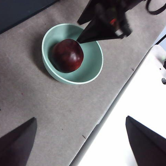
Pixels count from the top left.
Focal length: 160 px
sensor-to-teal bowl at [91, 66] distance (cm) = 33
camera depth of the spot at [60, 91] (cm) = 31
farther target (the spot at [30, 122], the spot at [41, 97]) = spot at [41, 97]
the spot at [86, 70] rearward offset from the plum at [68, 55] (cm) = 5
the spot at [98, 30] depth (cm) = 27
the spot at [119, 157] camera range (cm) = 33
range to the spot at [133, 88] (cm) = 40
